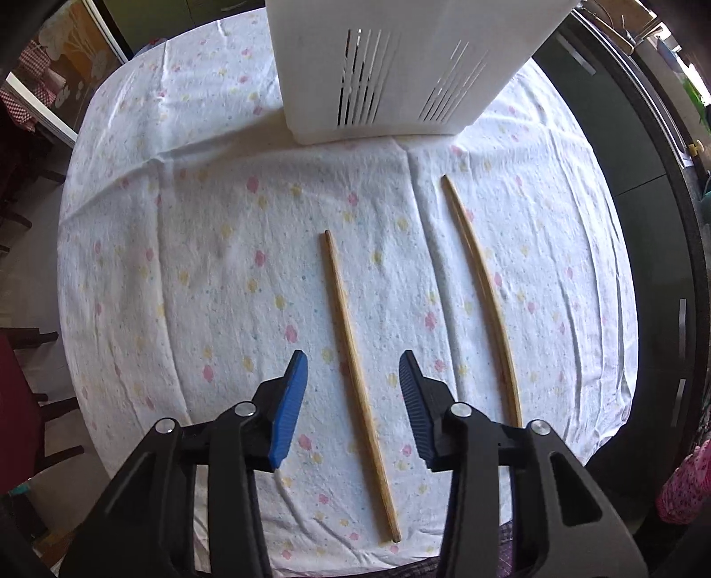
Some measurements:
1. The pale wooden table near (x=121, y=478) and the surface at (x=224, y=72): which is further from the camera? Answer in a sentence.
I can't answer that: there isn't a pale wooden table in the photo.
2. Say the depth of the surface at (x=419, y=303). Answer in a sentence.
Along the camera's viewing axis, the surface at (x=419, y=303) is 168 mm out.
3. is the camera less than 76 mm away from the surface at (x=331, y=406)
no
4. Estimate the camera's range to the white utensil caddy near (x=399, y=66). Answer in a sentence.
The depth of the white utensil caddy near (x=399, y=66) is 102 mm.
